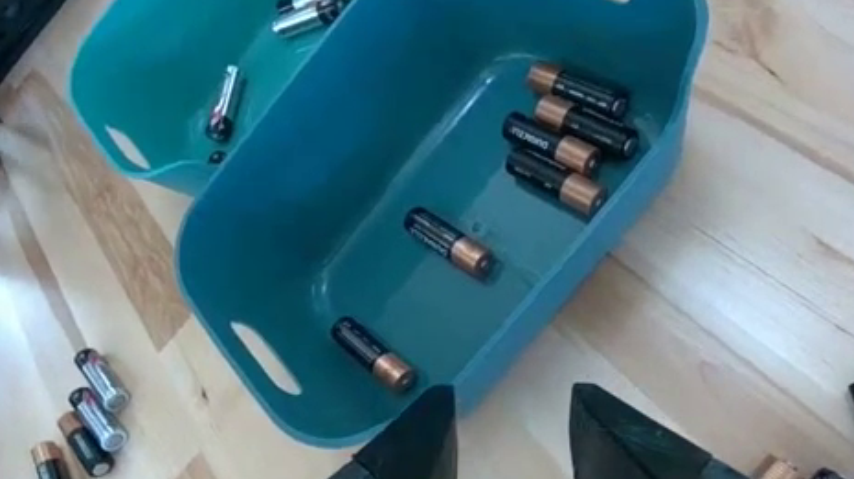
To start with the rightmost of the two items in the image, which should the arm pick up, the silver battery at (111, 435) or the dark Duracell battery at (357, 340)? the dark Duracell battery
After rotating the image 180 degrees, is the dark Duracell battery at (357, 340) on the right or left of the silver battery at (111, 435)? left
